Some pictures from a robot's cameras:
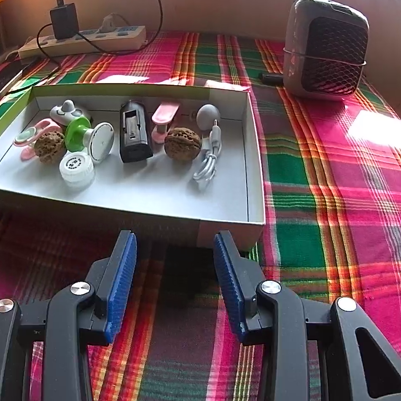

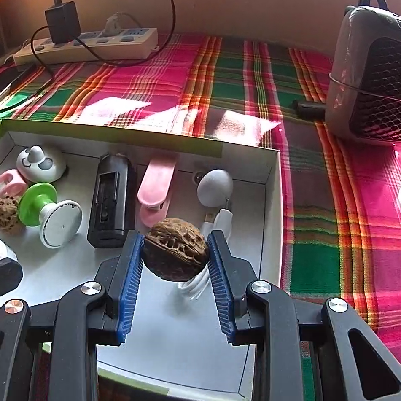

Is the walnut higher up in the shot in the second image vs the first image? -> no
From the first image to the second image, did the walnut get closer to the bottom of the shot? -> yes
